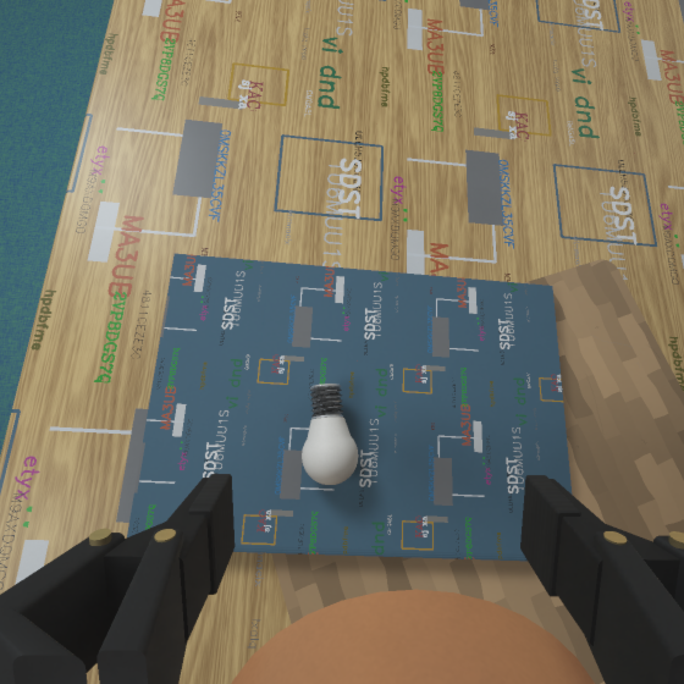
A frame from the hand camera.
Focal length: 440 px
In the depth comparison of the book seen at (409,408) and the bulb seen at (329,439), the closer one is the bulb.
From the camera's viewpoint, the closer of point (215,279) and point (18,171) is point (215,279).
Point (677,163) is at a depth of 329 millimetres.
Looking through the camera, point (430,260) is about 286 millimetres away.
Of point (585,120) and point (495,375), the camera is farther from point (585,120).
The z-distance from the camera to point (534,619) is 233 millimetres.
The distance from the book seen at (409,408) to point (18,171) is 1464 millimetres.
